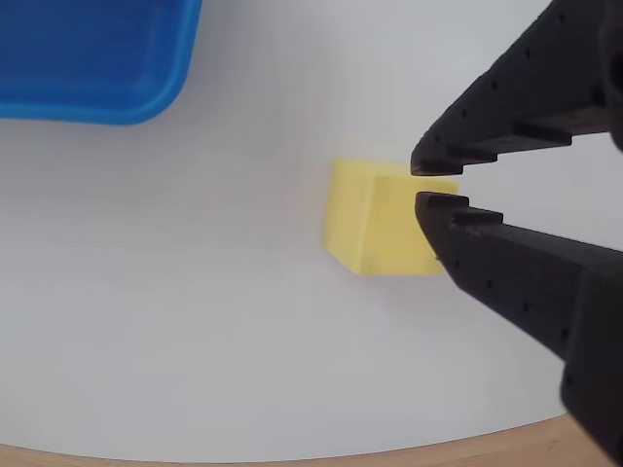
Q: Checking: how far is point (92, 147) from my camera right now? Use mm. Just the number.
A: 169
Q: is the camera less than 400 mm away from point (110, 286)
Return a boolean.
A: True
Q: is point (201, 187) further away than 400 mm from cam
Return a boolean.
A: False
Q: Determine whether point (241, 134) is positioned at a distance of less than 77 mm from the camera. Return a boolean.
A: False
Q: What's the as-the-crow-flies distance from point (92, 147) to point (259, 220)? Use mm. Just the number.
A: 90
